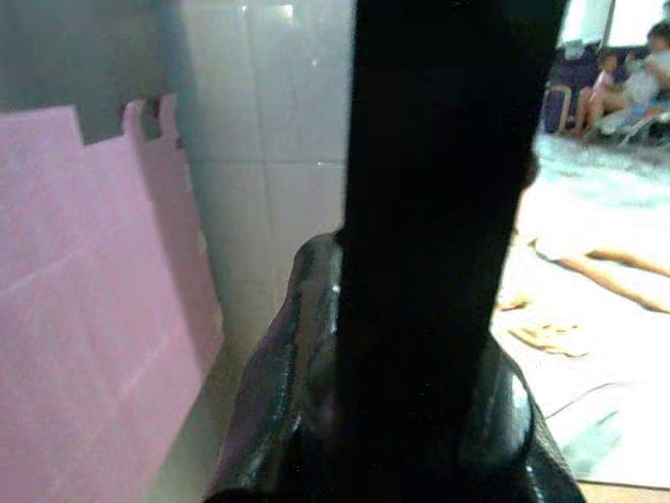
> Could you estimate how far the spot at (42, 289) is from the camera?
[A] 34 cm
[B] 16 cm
[A] 34 cm
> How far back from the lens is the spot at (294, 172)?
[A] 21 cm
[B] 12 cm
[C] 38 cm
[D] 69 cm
[D] 69 cm
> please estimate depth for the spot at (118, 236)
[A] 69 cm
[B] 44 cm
[B] 44 cm
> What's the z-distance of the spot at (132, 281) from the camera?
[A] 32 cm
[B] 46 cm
[B] 46 cm
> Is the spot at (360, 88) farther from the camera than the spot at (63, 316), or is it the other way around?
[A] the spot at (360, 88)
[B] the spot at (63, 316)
[B] the spot at (63, 316)
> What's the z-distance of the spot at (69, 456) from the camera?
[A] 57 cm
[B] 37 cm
[B] 37 cm
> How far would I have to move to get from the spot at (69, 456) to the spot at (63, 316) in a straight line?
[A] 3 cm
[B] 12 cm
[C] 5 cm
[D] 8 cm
[B] 12 cm
